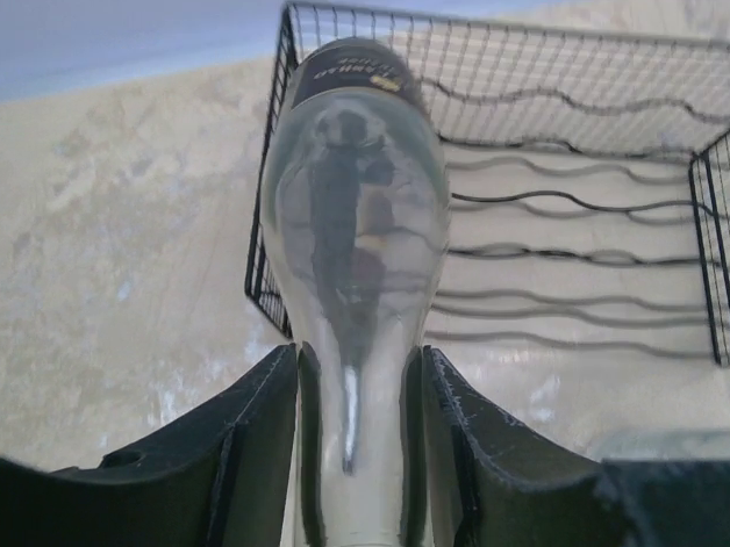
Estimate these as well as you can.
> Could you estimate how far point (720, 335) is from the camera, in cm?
42.0
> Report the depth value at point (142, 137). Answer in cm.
46.2
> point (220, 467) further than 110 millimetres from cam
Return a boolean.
False
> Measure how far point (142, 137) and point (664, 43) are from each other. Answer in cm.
53.4
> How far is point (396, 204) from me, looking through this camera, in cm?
14.3
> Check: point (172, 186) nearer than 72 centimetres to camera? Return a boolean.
True
